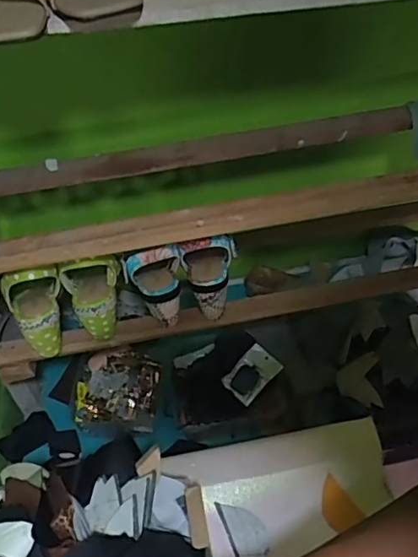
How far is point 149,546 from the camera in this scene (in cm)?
58.7

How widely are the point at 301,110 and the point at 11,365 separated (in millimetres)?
640

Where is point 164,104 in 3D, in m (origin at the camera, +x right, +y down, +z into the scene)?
(-0.070, -0.274, 0.852)

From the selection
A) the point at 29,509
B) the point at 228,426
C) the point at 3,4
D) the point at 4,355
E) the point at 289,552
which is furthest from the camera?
the point at 228,426

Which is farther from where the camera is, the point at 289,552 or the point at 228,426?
the point at 228,426

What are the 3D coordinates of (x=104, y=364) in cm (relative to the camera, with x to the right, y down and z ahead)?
(-19.6, 16.0, 99.5)

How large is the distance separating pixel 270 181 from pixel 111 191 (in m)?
0.314

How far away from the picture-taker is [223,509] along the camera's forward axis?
74.0cm

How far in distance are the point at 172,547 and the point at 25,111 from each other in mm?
708

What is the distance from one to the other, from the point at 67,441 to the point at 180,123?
1.978 ft

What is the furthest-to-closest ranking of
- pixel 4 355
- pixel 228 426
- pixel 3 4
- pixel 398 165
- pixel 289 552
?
pixel 398 165 → pixel 228 426 → pixel 4 355 → pixel 289 552 → pixel 3 4

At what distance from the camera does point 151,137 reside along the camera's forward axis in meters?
0.957

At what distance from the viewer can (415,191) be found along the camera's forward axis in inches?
28.27

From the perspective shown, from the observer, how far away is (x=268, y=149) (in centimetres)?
81.4

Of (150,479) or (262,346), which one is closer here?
(150,479)

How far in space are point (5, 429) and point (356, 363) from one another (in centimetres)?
67.4

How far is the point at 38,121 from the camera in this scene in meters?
0.920

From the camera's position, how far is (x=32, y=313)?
737 mm

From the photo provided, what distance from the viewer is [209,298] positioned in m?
0.776

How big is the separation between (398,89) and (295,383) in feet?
1.703

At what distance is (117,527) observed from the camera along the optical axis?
23.69 inches

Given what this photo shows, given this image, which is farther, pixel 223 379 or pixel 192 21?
pixel 223 379

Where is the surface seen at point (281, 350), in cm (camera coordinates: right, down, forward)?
(13.3, 13.2, 97.4)
